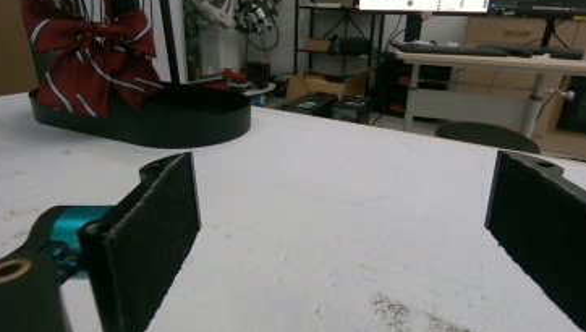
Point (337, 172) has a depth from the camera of 31.7 centimeters.
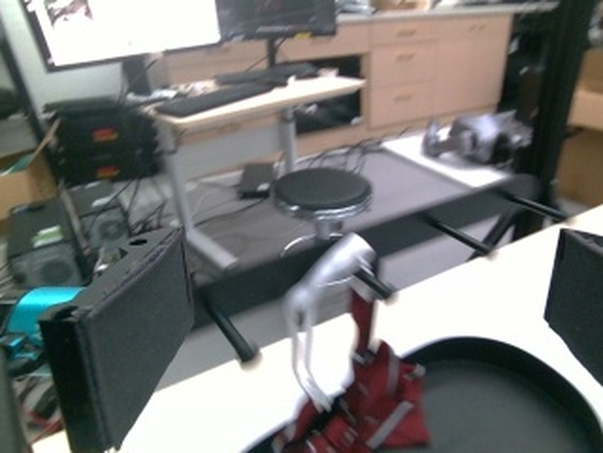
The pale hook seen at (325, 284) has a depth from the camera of 19.4 centimeters.
